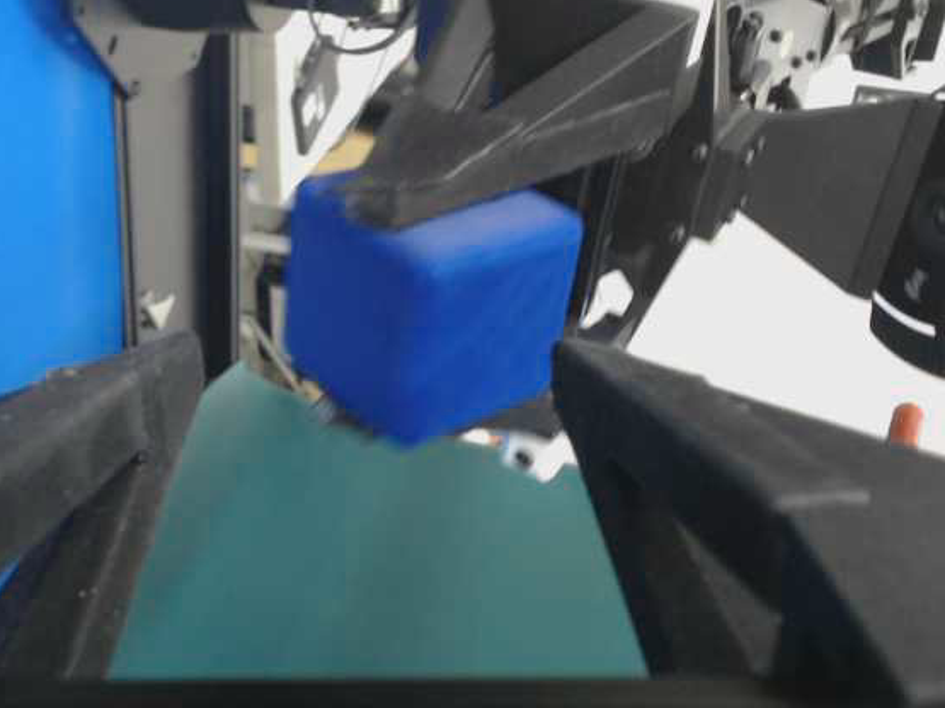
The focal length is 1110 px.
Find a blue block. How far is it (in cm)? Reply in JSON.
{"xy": [428, 324], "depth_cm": 17.9}
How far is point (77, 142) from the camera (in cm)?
58.7
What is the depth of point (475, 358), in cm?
19.2
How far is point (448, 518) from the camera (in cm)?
75.9
